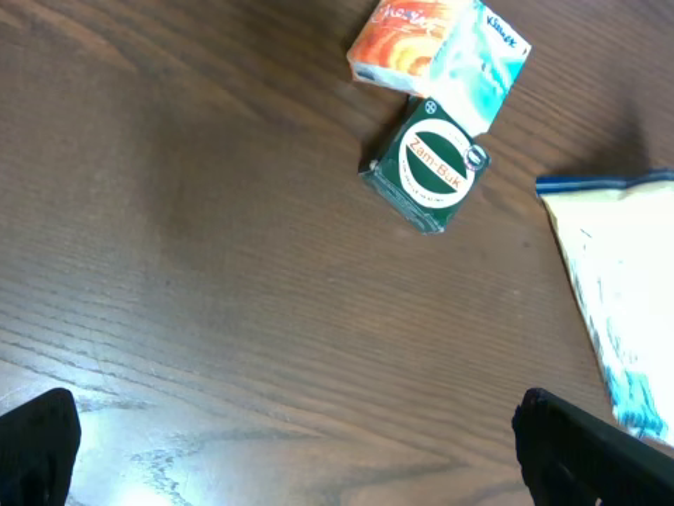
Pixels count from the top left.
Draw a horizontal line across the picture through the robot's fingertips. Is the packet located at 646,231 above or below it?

Above.

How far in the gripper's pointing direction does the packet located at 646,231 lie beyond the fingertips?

0.223 metres.

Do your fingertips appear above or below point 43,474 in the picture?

Above.

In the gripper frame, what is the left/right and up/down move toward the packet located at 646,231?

0.250 metres to the right, then 0.053 metres down.

